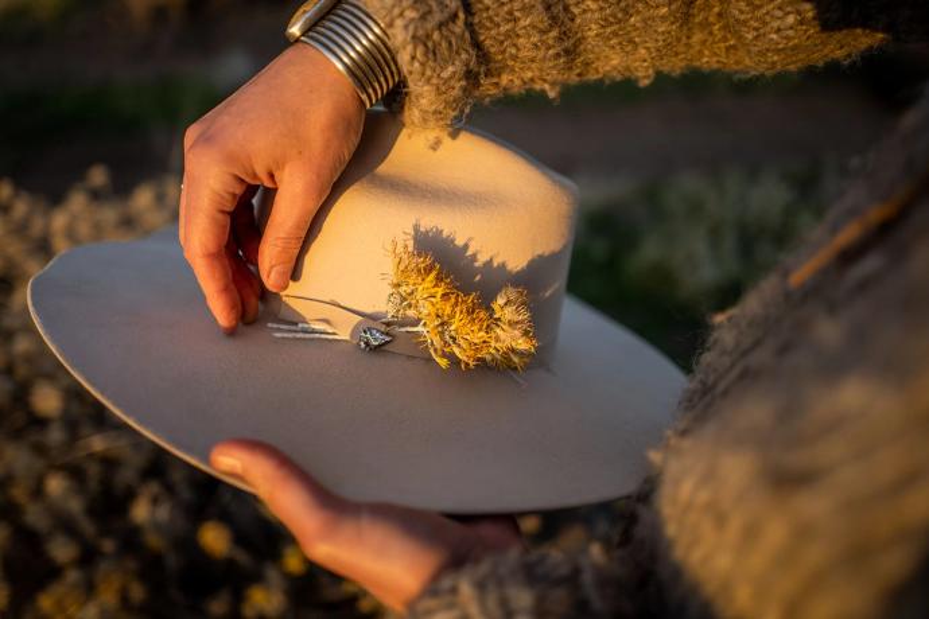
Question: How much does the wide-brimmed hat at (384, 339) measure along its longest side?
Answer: 36.0 cm

